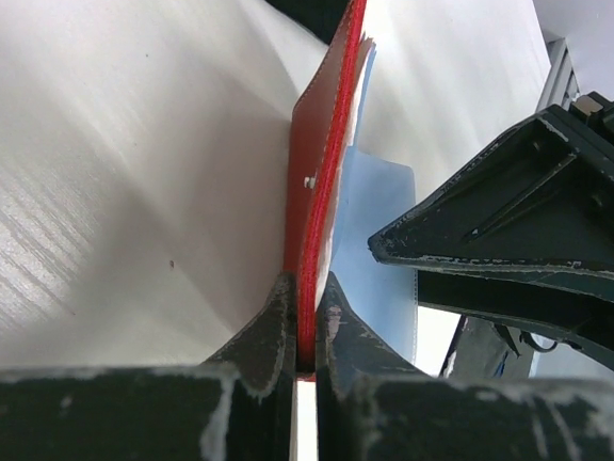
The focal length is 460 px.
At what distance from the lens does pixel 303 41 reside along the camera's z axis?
0.204m

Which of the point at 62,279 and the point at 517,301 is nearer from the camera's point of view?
the point at 62,279

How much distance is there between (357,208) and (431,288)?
0.047 m

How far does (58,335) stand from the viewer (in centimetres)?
12.4

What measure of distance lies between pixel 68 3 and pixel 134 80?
2.6 centimetres

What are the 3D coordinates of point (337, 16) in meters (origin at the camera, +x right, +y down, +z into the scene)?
(0.014, -0.100, 0.214)

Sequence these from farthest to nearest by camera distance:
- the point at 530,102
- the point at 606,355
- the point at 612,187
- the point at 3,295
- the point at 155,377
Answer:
the point at 530,102 → the point at 606,355 → the point at 612,187 → the point at 3,295 → the point at 155,377

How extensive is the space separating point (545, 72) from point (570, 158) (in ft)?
1.276

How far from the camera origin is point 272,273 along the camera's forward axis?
18.2 cm

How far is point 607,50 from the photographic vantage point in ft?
1.773

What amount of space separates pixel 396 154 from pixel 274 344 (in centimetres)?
18.7

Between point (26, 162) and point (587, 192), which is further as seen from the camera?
point (587, 192)

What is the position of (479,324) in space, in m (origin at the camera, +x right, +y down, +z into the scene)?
(0.118, 0.065, 0.314)

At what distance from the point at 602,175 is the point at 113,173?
0.154m

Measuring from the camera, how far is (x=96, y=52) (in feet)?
0.448

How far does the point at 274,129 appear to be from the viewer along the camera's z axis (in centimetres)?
18.8

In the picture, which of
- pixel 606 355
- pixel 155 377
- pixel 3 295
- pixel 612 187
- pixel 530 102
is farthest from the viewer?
pixel 530 102

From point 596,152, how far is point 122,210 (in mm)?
154

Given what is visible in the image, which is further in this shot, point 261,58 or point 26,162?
point 261,58

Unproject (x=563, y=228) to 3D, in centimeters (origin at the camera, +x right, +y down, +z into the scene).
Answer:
(8.8, -0.1, 15.6)

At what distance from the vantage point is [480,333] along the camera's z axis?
31.5 cm

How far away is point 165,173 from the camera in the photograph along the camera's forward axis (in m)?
0.151

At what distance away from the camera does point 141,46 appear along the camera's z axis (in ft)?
0.482
